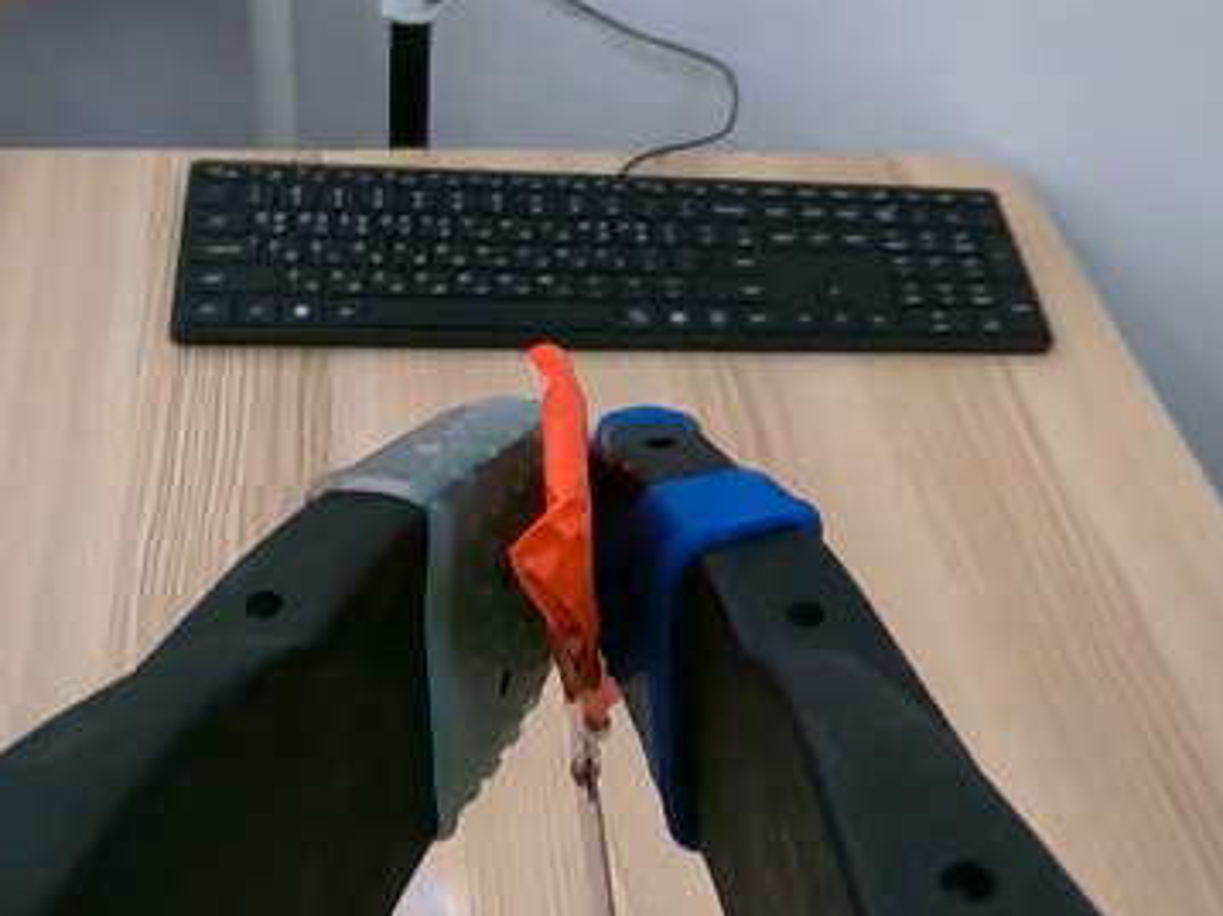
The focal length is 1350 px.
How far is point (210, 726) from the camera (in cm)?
7.4
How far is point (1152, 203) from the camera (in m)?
0.74
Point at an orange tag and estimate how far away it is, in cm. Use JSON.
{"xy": [551, 558], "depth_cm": 11.1}
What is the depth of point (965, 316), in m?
0.66
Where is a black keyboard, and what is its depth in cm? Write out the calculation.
Pixel: (298, 251)
Edges: (183, 252), (1020, 263)
Size in pixels = sqrt((1020 - 183)^2 + (263 - 252)^2) = 837 px
Actual size ≈ 40.8 cm
Distance = focal length * actual size / size in pixels = 1350 * 40.8 / 837 = 65.8 cm
